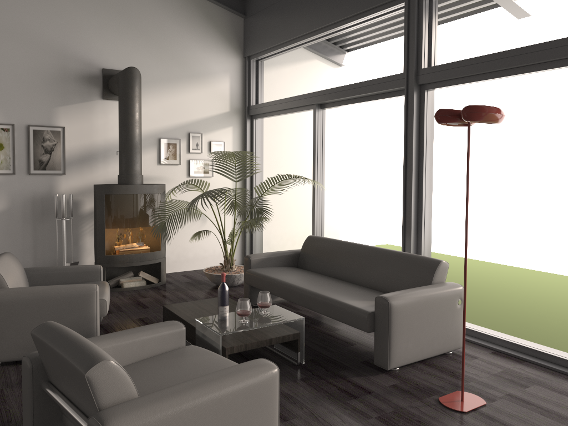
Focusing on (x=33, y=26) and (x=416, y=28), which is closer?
(x=416, y=28)

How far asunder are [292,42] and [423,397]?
179 inches

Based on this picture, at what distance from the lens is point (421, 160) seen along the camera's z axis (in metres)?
4.59

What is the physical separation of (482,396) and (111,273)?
443 centimetres

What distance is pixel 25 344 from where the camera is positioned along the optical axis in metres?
3.53

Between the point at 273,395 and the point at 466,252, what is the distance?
149cm

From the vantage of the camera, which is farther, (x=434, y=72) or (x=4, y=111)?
(x=4, y=111)

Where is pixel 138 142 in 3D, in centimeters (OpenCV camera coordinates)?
(-172, -61, 580)

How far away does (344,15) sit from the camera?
5.33m

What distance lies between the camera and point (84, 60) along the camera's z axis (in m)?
6.03

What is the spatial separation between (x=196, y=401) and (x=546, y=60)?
329 cm

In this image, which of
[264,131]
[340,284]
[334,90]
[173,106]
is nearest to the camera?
[340,284]

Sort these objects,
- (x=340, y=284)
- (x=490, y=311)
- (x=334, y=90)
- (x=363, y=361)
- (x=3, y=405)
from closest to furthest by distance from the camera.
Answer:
(x=3, y=405)
(x=363, y=361)
(x=340, y=284)
(x=490, y=311)
(x=334, y=90)

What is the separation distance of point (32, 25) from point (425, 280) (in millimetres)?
5162

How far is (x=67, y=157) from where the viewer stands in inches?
235

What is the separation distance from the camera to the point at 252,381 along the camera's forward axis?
83.5 inches

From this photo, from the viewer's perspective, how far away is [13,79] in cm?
562

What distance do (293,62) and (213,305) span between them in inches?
184

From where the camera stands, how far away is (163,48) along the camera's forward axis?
21.5 ft

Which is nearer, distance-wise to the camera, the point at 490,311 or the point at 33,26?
the point at 490,311

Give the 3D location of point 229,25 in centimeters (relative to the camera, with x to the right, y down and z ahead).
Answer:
(-78, -243, 709)

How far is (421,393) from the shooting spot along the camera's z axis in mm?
3134

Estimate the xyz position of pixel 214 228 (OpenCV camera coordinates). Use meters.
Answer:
(-1.00, 0.49, 7.10)
